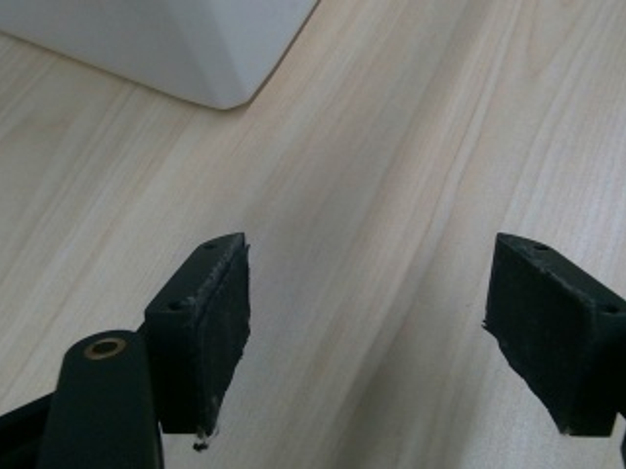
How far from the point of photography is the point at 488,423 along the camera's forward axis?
0.13 meters

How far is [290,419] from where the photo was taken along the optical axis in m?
0.14

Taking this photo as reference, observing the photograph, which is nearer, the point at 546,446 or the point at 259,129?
the point at 546,446

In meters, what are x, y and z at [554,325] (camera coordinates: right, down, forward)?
(0.044, 0.017, 0.076)

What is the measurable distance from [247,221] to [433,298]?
0.07 metres

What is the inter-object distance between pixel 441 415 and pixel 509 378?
25mm

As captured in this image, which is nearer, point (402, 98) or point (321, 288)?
point (321, 288)

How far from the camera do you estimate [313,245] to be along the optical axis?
0.15 meters

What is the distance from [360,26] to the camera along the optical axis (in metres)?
0.18

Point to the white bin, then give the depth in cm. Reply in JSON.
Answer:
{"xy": [202, 49], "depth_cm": 13.9}

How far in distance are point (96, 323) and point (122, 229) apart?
0.116 ft

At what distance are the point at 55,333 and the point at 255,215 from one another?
82 millimetres

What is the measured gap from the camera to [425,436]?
0.13 meters

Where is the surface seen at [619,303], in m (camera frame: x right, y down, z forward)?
(0.051, 0.011, 0.067)

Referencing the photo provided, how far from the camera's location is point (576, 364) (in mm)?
70

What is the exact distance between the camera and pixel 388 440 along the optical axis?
0.427 feet

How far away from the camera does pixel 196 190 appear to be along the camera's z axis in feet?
0.55
